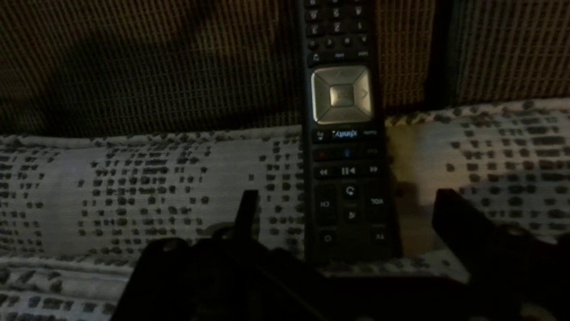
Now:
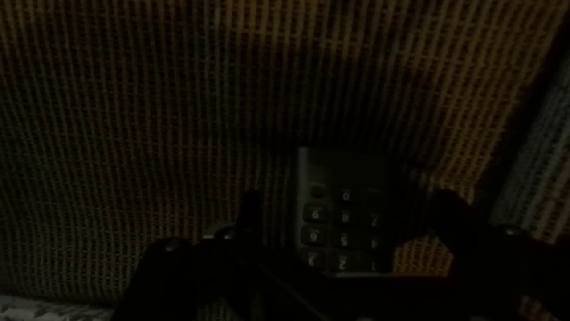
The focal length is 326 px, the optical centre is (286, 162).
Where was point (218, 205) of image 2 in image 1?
[243, 30]
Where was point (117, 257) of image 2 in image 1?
[175, 95]
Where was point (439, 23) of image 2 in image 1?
out of view
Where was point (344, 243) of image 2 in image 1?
[337, 13]
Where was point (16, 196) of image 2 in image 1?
[93, 59]
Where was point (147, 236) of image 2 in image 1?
[195, 71]
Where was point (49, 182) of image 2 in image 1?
[114, 41]
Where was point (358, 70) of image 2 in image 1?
out of view
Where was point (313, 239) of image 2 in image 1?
[314, 14]
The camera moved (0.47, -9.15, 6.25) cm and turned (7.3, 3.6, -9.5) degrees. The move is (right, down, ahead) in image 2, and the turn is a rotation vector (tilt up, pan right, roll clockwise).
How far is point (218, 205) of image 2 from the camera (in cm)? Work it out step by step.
In image 1: (243, 30)
Lens distortion: small
With the camera's turn undone = (243, 30) rotated by (-7.3, -3.6, 9.5) degrees = (243, 69)
Shift in y = 69 − 205 = -136 px
Pixels from centre = 69 − 162 = -93 px
Depth = (focal length × move down − pixels from centre × move ahead) / shift = (326 × (-9.15) − (-93) × 6.25) / (-136) = (-2982.9 − (-581.25)) / (-136) = -2401.65 / (-136) = 17.7 cm
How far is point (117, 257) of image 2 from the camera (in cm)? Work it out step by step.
In image 1: (175, 95)
Lens distortion: small
With the camera's turn undone = (175, 95) rotated by (-7.3, -3.6, 9.5) degrees = (164, 117)
Shift in y = 117 − 257 = -140 px
Pixels from centre = 117 − 162 = -45 px
Depth = (focal length × move down − pixels from centre × move ahead) / shift = (326 × (-9.15) − (-45) × 6.25) / (-140) = (-2982.9 − (-281.25)) / (-140) = -2701.65 / (-140) = 19.3 cm
